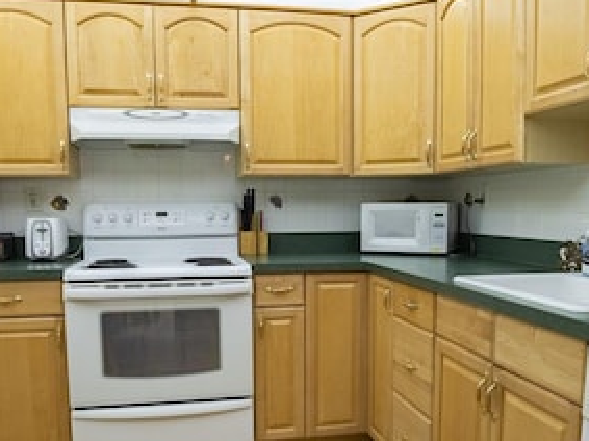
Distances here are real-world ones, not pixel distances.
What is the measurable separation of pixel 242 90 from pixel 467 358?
1.73 meters

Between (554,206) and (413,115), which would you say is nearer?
(554,206)

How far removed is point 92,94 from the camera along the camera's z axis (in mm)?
2787

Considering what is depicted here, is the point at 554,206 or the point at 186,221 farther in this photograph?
the point at 186,221

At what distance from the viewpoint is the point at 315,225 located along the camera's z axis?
327 cm

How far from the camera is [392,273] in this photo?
240 centimetres

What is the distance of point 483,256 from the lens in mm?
2794

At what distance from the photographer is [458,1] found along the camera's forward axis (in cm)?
253

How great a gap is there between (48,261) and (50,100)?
73cm

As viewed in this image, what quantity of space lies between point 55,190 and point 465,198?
2.10 metres

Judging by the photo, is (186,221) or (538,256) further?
(186,221)

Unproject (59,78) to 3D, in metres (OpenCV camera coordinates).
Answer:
(-1.06, -0.62, 2.76)

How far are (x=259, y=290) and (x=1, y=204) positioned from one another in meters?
1.41

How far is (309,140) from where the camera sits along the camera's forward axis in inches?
117

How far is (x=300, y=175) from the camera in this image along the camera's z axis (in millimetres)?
3116

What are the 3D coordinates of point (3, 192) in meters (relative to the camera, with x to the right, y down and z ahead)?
(-1.45, -0.12, 2.99)

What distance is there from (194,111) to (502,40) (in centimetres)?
140

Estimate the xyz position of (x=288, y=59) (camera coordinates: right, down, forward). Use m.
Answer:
(-0.03, -0.76, 2.95)

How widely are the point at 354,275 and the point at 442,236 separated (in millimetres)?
495

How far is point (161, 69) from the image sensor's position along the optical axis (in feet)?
9.31

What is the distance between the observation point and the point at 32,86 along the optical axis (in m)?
2.76
